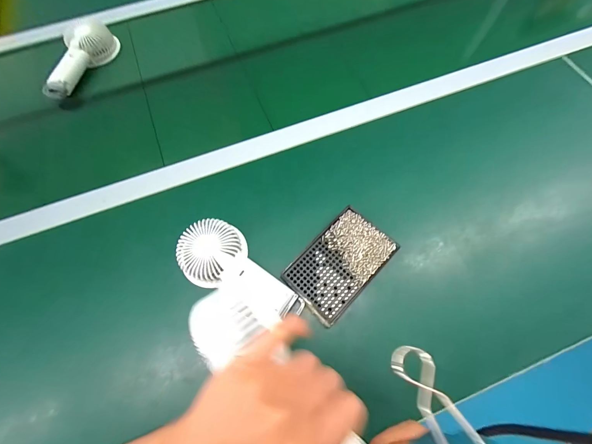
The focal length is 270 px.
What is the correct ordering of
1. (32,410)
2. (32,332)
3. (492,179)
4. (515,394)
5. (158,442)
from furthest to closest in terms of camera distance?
1. (515,394)
2. (32,410)
3. (32,332)
4. (492,179)
5. (158,442)

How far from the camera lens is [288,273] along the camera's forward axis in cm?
35.6

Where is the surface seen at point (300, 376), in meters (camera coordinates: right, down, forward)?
(0.003, 0.105, 0.185)

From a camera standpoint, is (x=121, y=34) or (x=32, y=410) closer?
(x=121, y=34)

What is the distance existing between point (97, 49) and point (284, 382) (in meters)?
0.694

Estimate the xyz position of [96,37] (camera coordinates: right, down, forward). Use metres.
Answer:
(-0.395, -0.366, 0.540)

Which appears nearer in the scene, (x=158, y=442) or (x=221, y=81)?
(x=158, y=442)

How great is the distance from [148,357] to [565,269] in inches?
37.08

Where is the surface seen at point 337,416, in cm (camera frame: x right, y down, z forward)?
(2.7, 12.5, 17.6)

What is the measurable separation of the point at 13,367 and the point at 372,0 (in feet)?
3.813

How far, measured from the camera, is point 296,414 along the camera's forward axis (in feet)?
0.541

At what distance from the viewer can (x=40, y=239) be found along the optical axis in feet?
1.209

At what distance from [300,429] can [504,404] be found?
3.866ft

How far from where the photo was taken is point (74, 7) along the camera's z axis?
78.8 cm

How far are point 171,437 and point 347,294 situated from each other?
0.225m

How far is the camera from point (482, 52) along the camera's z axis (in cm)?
174.8

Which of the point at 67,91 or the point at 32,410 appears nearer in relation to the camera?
the point at 67,91

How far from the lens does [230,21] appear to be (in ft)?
1.914

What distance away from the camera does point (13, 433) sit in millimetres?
592

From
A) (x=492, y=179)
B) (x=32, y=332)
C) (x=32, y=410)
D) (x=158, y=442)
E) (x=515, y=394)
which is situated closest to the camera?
(x=158, y=442)

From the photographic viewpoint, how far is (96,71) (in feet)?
1.798

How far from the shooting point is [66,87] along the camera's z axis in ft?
1.652

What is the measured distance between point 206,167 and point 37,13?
0.808m
